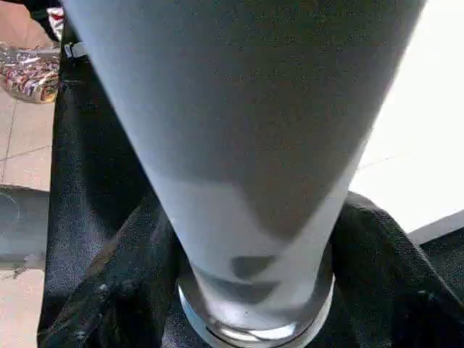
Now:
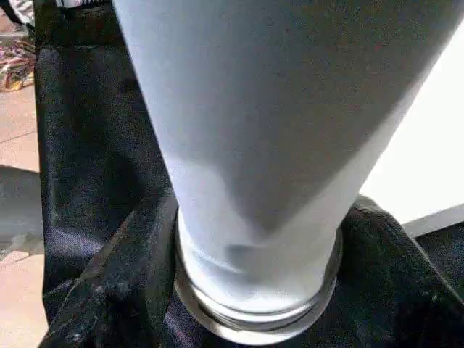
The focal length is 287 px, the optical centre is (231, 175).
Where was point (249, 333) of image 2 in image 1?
out of view
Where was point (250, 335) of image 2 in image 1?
out of view
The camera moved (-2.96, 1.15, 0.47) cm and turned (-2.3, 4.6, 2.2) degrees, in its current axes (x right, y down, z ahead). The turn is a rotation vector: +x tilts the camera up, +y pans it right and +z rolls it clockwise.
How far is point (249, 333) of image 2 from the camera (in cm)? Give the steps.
Match in image 1: out of view, so can't triangulate
Depth ≈ 9.2 cm
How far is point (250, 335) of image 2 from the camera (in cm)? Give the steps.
Match in image 1: out of view, so can't triangulate
Depth ≈ 9.2 cm
